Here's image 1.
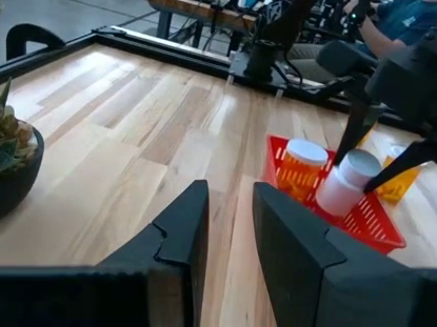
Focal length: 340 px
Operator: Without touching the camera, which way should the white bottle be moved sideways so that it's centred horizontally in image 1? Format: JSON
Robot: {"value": "left"}
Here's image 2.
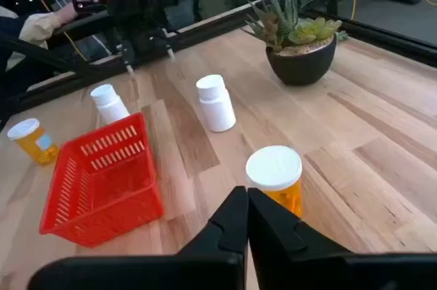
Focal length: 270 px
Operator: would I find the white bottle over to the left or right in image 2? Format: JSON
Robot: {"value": "left"}
